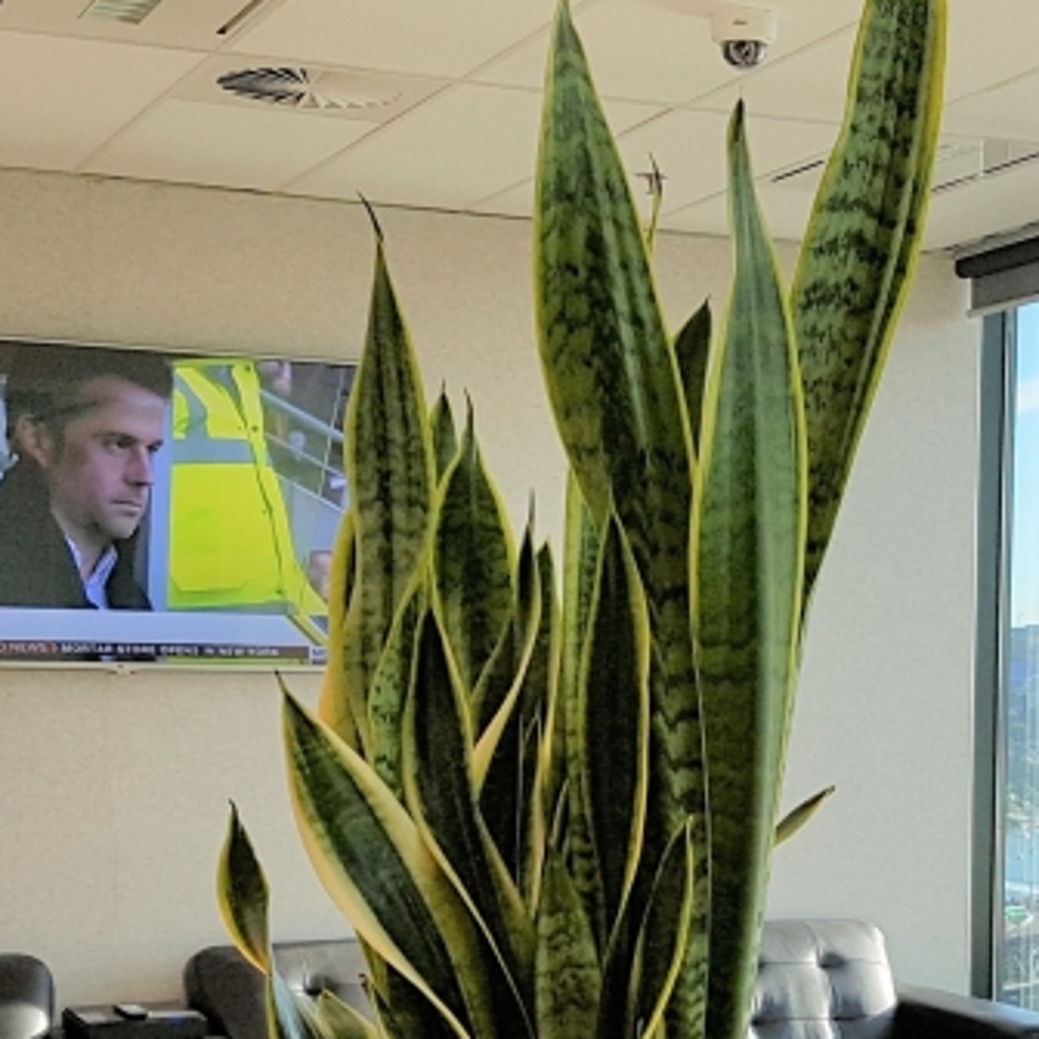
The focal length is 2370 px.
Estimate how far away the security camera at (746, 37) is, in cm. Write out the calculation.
Opposite edges: (743, 8), (743, 74)
True size ≈ 11.3 cm
Apparent size = 74 − 8 = 66 px
Depth = focal length × true size ÷ apparent size = 2370 × 11.3 ÷ 66 = 405.8 cm
